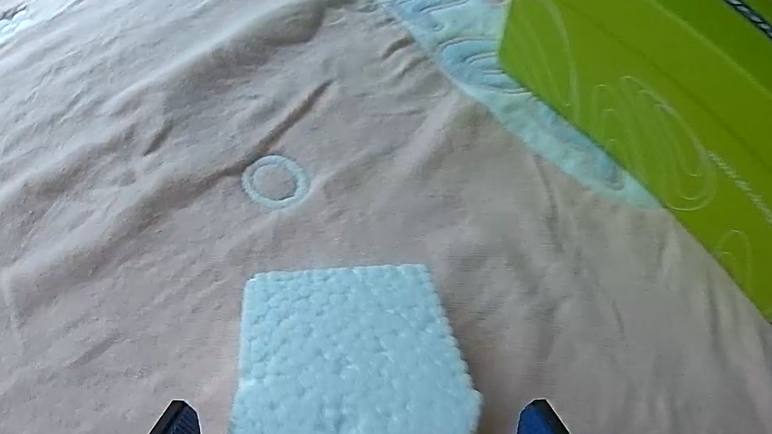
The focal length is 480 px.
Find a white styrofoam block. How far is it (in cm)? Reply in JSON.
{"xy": [354, 396], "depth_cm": 11.8}
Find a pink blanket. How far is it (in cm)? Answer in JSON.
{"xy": [33, 219], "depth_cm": 16.6}
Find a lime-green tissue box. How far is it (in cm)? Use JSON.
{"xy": [631, 28], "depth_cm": 15.5}
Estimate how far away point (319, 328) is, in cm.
12.9
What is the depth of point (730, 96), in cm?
13.4
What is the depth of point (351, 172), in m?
0.188
